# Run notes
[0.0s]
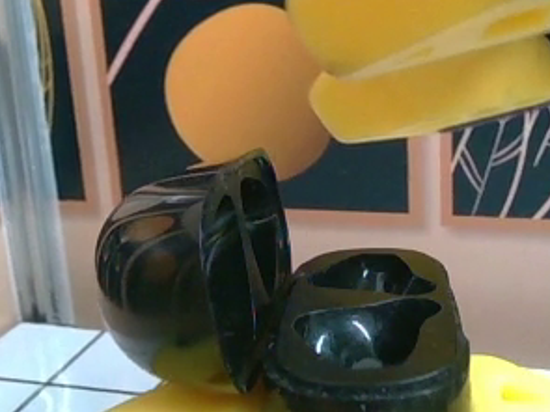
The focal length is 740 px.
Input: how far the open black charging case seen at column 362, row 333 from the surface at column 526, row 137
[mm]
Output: 619
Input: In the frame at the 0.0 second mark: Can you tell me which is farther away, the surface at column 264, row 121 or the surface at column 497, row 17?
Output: surface at column 264, row 121
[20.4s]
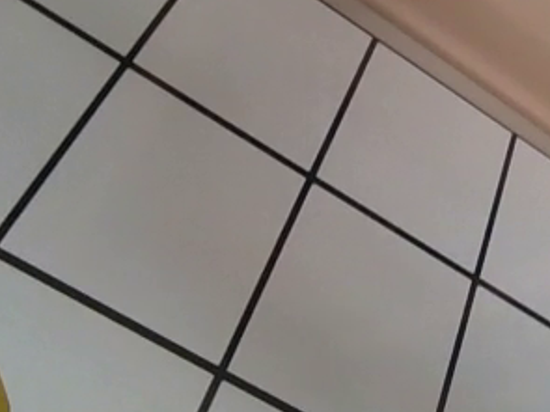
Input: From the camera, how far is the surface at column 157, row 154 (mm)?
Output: 327
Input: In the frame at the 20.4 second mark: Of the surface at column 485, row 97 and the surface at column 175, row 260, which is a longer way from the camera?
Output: surface at column 485, row 97
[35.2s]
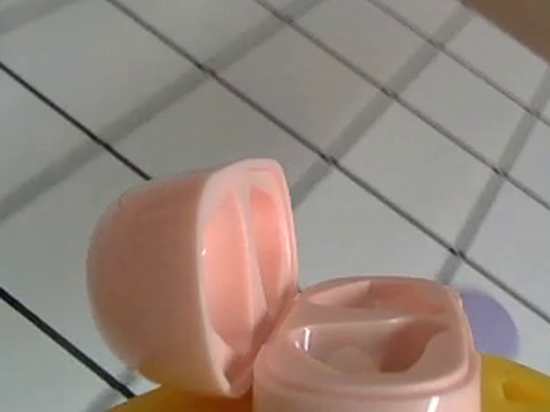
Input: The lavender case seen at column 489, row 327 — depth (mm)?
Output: 404
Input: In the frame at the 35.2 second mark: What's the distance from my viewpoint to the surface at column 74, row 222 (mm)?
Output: 381
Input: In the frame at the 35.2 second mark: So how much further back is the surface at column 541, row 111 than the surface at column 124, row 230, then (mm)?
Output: 530
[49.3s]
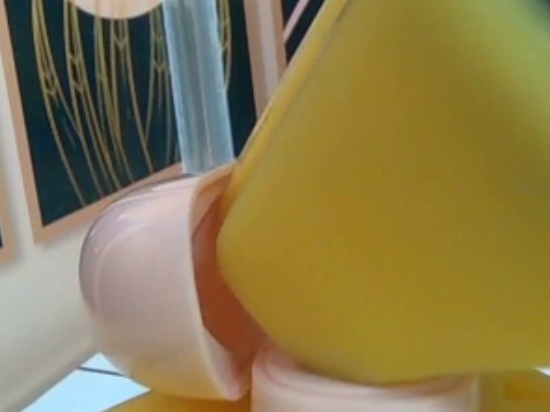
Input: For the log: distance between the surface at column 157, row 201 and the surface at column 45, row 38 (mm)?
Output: 615
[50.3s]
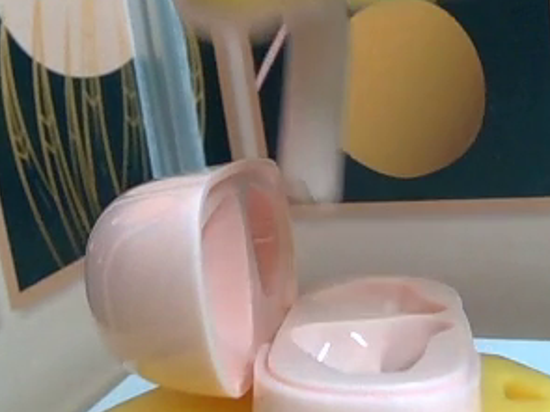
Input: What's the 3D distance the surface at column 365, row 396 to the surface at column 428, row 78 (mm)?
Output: 666
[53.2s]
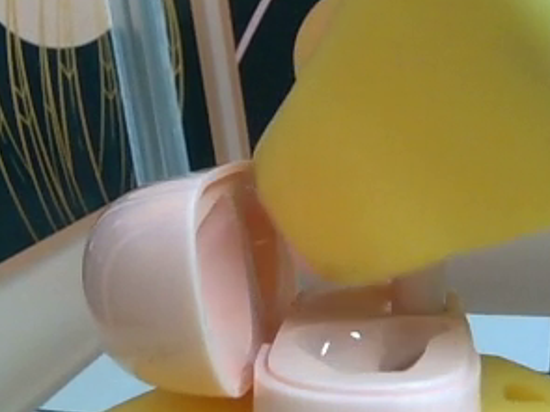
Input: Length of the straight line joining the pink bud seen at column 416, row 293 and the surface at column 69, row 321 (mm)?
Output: 680
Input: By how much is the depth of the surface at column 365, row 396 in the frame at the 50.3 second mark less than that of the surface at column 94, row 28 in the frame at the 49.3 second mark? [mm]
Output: 621
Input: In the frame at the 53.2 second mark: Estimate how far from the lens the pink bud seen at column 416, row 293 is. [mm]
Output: 82
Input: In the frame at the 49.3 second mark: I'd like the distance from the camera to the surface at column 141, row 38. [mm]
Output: 748
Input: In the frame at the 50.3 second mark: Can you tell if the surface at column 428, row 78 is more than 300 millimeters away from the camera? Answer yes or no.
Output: Yes
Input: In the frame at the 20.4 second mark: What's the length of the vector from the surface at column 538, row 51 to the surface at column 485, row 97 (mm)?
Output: 40
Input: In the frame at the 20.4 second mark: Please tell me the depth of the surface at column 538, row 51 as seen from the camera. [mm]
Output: 405
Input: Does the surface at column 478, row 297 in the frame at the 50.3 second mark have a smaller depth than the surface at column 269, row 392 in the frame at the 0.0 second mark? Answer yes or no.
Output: No
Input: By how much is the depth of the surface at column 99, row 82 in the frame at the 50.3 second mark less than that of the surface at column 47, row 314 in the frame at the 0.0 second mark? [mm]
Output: 117
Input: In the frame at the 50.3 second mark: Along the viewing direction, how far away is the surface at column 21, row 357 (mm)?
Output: 655
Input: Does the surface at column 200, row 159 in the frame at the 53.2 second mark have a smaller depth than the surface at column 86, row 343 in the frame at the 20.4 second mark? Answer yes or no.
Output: No
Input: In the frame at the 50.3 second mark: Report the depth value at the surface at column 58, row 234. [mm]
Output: 693
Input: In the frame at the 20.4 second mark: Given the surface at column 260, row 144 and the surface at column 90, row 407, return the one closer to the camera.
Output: surface at column 90, row 407
